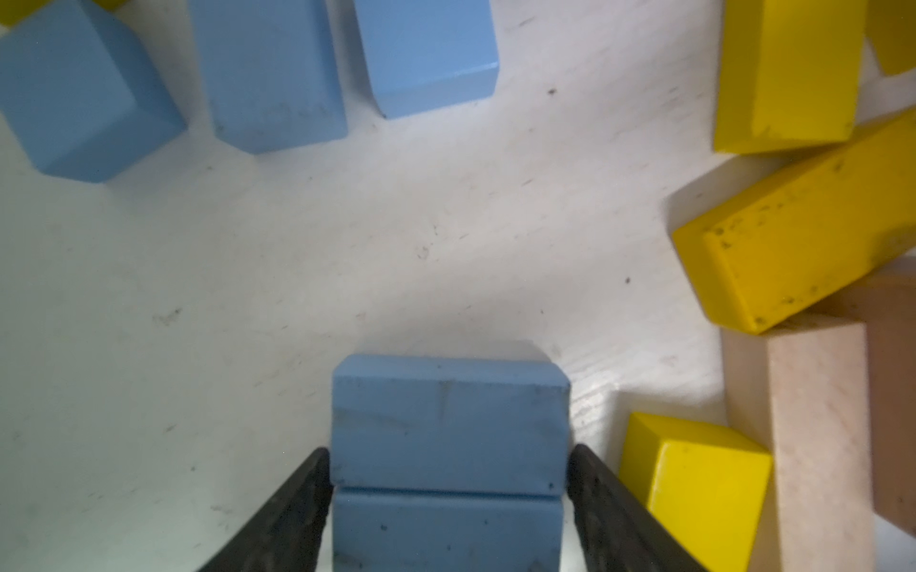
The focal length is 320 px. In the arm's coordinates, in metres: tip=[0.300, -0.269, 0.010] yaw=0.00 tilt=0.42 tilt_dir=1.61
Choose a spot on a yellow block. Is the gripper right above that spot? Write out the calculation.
Yellow block: pixel (809, 229)
Where the gripper would land: (452, 463)
Error right in the picture ≈ 0.087 m
Error up in the picture ≈ 0.062 m
Picture right, in the arm's axes = (cos(yaw), sin(yaw)) = (cos(0.00), sin(0.00)) = (1.000, 0.000)
Picture up, in the arm's axes = (-sin(yaw), cos(yaw)) = (0.000, 1.000)
Move = error right · picture right + error up · picture up = 0.087 · (1.000, 0.000) + 0.062 · (0.000, 1.000) = (0.087, 0.062) m
New position = tip + move = (0.300, -0.269) + (0.087, 0.062) = (0.387, -0.207) m
Distance to move = √(0.087² + 0.062²) = 0.107 m
Lined up (within 0.02 m)? 0.107 ≥ 0.02, so no
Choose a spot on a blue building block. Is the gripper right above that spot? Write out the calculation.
Blue building block: pixel (87, 106)
Where the gripper would land: (452, 463)
Error right in the picture ≈ -0.085 m
Error up in the picture ≈ 0.090 m
Picture right, in the arm's axes = (cos(yaw), sin(yaw)) = (cos(0.00), sin(0.00)) = (1.000, 0.000)
Picture up, in the arm's axes = (-sin(yaw), cos(yaw)) = (0.000, 1.000)
Move = error right · picture right + error up · picture up = -0.085 · (1.000, 0.000) + 0.090 · (0.000, 1.000) = (-0.085, 0.090) m
New position = tip + move = (0.300, -0.269) + (-0.085, 0.090) = (0.215, -0.179) m
Distance to move = √((-0.085)² + 0.090²) = 0.124 m
Lined up (within 0.02 m)? 0.124 ≥ 0.02, so no
